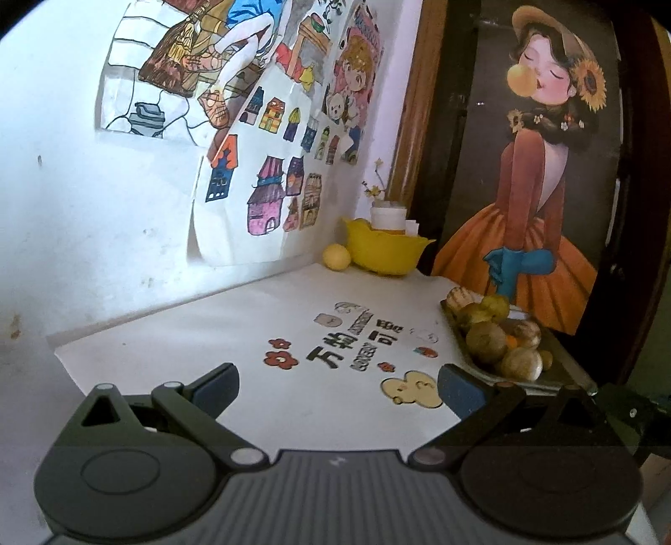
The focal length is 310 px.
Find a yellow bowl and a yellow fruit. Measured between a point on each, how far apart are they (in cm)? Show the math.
Yellow bowl: at (381, 252), depth ≈ 65.6 cm
Yellow fruit: at (336, 258), depth ≈ 63.0 cm
Difference across the image ≈ 9.6 cm
Depth difference = 65.6 - 63.0 = 2.6 cm
Straight-line distance = sqrt(difference across the image^2 + depth difference^2) = sqrt(9.6^2 + 2.6^2) = 9.9 cm
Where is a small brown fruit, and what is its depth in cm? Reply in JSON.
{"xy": [485, 339], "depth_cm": 33.1}
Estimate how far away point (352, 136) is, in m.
0.638
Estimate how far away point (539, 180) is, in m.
0.825
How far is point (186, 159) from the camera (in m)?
0.266
